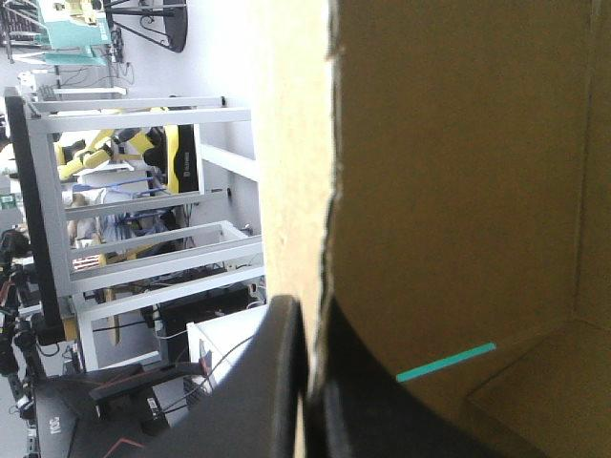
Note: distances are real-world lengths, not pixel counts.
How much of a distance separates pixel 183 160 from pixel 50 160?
1.529 m

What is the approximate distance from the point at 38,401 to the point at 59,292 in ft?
1.121

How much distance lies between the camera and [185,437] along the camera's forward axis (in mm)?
62

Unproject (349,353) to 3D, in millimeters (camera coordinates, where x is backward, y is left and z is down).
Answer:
(-87, -9, 27)

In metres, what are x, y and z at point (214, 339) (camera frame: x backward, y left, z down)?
(-1.667, 0.306, 0.472)

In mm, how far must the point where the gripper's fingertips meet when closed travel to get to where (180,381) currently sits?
1686

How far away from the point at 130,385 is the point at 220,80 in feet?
5.487

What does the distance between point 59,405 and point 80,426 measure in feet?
0.400

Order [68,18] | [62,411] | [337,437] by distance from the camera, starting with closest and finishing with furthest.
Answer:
[337,437]
[62,411]
[68,18]

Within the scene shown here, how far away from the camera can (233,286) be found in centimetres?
225.4

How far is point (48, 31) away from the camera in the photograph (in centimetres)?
258.6

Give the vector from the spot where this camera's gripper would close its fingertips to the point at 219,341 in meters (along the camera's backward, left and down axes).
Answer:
(-1.527, 0.287, 0.441)

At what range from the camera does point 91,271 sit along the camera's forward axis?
1.699m

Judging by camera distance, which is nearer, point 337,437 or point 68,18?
point 337,437

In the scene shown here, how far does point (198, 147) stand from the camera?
2770 mm

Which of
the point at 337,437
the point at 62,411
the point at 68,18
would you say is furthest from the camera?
the point at 68,18

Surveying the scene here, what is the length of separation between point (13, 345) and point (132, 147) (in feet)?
5.940

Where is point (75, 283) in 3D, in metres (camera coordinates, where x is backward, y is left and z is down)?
(-1.633, 0.772, 0.270)

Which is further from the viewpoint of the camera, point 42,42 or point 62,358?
point 42,42

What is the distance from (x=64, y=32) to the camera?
2.635m

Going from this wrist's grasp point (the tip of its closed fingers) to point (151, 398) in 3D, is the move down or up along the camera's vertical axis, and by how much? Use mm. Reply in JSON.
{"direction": "down", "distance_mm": 597}

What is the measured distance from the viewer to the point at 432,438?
61mm

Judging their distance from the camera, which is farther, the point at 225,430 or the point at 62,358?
the point at 62,358

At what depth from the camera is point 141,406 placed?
1.504 m

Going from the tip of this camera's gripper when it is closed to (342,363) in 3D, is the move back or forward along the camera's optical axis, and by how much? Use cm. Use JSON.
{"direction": "back", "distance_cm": 3.6}

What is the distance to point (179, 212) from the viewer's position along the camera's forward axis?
3.476 meters

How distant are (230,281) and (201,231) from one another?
0.762 metres
